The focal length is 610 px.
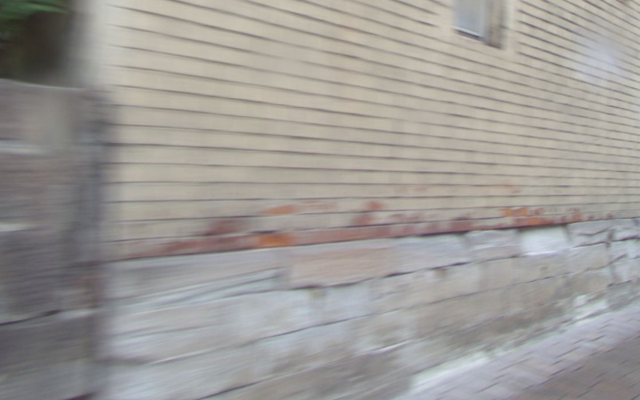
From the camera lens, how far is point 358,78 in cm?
343

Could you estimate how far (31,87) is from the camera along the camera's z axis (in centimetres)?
237

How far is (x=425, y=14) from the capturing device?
3808 mm

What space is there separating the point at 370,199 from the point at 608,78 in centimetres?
340

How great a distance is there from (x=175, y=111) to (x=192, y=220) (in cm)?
47

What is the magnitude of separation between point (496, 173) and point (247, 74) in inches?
87.9

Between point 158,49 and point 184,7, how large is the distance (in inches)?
8.7

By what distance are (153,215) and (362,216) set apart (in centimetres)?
127

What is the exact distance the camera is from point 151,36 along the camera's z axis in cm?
263

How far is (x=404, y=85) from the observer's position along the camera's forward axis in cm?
370

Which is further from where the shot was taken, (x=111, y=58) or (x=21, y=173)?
(x=111, y=58)

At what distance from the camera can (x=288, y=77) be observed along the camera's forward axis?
3116 mm

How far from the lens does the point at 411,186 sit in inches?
149

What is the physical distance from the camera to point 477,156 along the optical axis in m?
4.25

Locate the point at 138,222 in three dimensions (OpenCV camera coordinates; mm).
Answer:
(-749, 86, 2605)

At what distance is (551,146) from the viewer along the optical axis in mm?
4932

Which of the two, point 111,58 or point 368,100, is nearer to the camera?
point 111,58

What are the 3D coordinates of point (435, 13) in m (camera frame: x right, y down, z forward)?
(0.75, -1.16, 3.87)

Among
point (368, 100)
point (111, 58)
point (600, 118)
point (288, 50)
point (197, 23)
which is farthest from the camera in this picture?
point (600, 118)

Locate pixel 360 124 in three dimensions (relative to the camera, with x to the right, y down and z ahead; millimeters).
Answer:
(231, -421, 3469)

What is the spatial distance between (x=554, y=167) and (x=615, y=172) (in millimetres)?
1296

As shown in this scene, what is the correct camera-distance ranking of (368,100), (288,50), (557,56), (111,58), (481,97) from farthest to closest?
(557,56) → (481,97) → (368,100) → (288,50) → (111,58)

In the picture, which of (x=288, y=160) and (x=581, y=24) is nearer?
(x=288, y=160)
